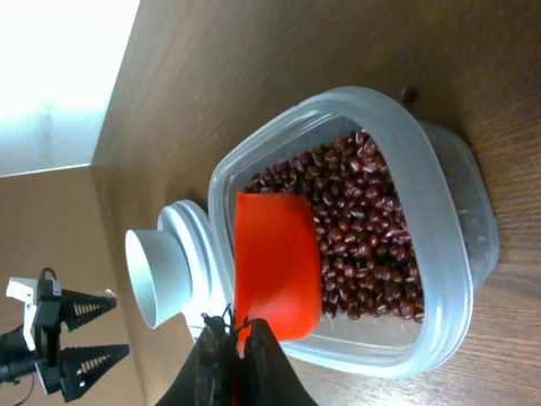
**What is the distance between the camera and the spot at pixel (x=145, y=151), in centimeters? No need to be exact.**
61cm

**Report the depth value at the spot at pixel (x=362, y=46). (Unit: centimeters) No need to be exact.**
21cm

**Looking at this photo, what's the depth of the spot at pixel (x=123, y=35), in centimeters? No need to be exact.**
58cm

**Is it the spot at pixel (x=275, y=248) or the spot at pixel (x=191, y=381) that's farther from the camera?**
The spot at pixel (x=275, y=248)

**Taking 5cm as the threshold, is the spot at pixel (x=233, y=382) beyond it from the camera?**
Yes

**Length of the straight line joining the spot at pixel (x=145, y=151) and the spot at pixel (x=191, y=381), in centimeters? No need to be exact.**
60cm

**how about the spot at pixel (x=313, y=390), is it farther than 20cm from the camera**
Yes

